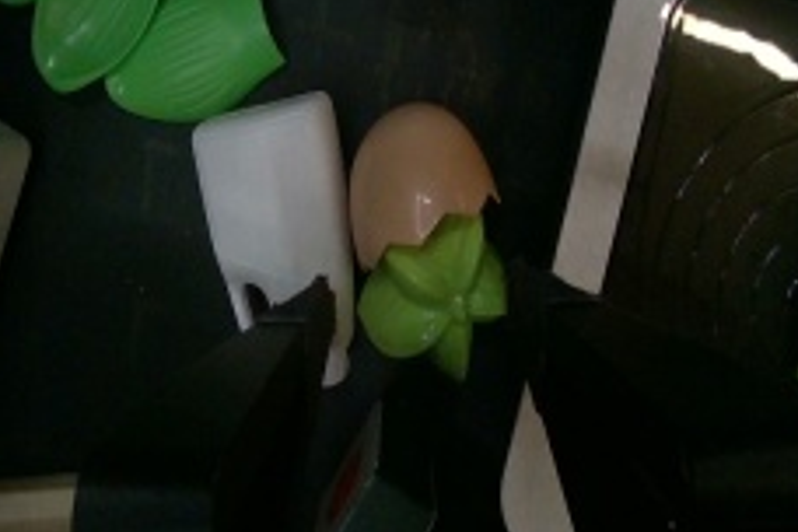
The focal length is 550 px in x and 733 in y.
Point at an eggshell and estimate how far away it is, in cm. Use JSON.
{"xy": [421, 169], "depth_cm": 14.7}
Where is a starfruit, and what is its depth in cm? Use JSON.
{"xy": [435, 295], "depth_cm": 14.6}
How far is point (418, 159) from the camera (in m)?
0.148
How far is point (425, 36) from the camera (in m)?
0.172
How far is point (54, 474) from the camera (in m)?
0.193
